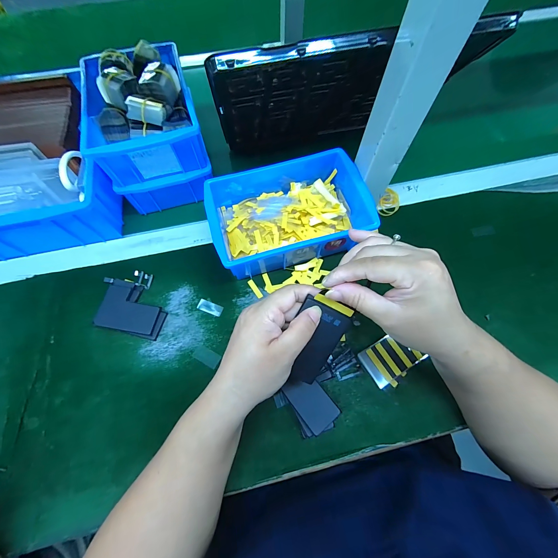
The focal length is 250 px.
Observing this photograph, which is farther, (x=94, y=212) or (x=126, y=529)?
(x=94, y=212)

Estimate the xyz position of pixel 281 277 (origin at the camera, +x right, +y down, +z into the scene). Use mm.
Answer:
(3, -2, 348)

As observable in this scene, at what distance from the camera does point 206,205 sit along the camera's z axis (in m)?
0.32

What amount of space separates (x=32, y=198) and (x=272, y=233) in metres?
0.32

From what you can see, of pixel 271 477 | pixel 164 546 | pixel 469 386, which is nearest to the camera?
pixel 164 546

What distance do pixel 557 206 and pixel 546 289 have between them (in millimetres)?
163

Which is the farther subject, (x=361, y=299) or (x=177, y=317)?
(x=177, y=317)

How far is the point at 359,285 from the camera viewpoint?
8.09 inches

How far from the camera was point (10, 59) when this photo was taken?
553 mm

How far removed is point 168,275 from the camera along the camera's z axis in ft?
1.16

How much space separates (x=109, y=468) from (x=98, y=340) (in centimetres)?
14.0

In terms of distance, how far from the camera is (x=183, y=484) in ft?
0.62

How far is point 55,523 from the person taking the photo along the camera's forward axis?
249mm

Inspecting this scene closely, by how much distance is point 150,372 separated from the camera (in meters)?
0.30

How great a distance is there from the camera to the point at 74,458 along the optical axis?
0.27 m

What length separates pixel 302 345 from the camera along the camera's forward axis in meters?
0.20

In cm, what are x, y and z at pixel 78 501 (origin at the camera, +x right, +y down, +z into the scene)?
(-20.1, 22.2, 25.3)

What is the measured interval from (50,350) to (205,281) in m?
0.20

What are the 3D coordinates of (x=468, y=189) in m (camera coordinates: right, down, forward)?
(0.301, -0.142, 0.403)

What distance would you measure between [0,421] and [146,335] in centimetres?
17.0

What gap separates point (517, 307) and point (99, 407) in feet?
1.75

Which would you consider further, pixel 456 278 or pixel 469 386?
pixel 456 278

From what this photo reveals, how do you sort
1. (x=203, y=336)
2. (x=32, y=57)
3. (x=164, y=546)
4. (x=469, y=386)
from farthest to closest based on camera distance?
1. (x=32, y=57)
2. (x=203, y=336)
3. (x=469, y=386)
4. (x=164, y=546)
